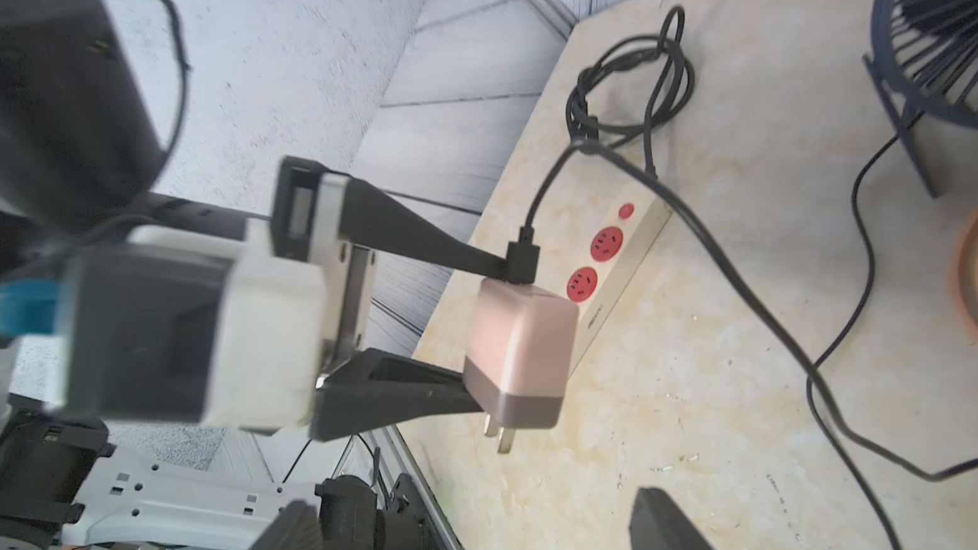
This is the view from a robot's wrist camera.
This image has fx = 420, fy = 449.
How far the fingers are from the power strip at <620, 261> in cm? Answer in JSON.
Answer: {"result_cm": 35.0}
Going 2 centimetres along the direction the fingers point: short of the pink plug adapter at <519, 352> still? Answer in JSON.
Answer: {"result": true}
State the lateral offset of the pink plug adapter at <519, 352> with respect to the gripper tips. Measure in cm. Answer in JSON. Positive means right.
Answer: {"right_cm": 2.1}
